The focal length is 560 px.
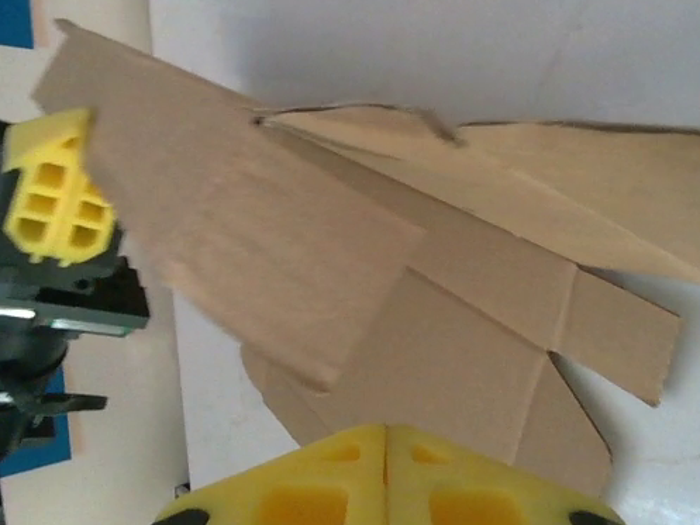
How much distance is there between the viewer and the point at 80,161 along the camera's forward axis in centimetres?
23.2

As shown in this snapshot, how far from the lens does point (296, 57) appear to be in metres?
0.437

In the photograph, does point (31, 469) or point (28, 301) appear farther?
point (31, 469)

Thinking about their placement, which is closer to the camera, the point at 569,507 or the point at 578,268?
the point at 569,507

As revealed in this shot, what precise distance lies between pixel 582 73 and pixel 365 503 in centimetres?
22.9

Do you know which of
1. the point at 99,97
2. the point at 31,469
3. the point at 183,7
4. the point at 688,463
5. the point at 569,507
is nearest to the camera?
the point at 569,507

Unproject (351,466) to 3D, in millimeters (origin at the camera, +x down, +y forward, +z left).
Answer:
(28, 75, 0)

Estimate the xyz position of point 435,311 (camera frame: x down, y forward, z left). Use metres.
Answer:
(0.027, 0.307, -0.048)

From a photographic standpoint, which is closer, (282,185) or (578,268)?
(282,185)

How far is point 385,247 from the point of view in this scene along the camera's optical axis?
0.127 m

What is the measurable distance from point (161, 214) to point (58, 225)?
0.098 metres

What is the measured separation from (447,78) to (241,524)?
11.22 inches

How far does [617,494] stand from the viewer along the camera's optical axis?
0.792 feet

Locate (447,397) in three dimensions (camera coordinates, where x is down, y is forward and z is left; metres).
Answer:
(0.072, 0.296, -0.052)

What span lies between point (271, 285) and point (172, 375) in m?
0.721

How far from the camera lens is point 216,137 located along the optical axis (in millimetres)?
161

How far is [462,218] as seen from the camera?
304mm

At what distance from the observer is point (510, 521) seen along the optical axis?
6.7cm

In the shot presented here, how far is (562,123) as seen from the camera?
242 mm

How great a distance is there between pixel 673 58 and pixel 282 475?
0.217 meters

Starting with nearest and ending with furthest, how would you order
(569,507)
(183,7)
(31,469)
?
(569,507)
(183,7)
(31,469)

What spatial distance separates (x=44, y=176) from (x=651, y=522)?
29.4 cm

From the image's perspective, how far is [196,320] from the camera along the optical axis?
683mm
